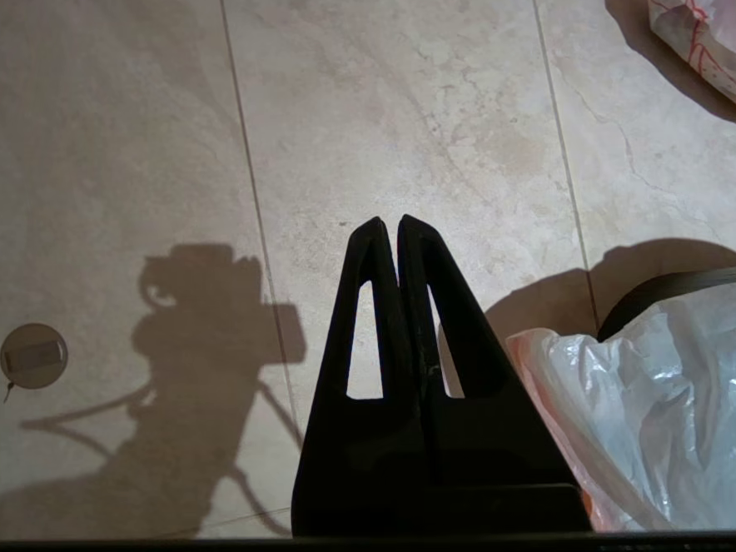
Prompt: The bag at pixel (728, 403) or the round floor fitting at pixel (32, 355), which one's closer?
Response: the bag

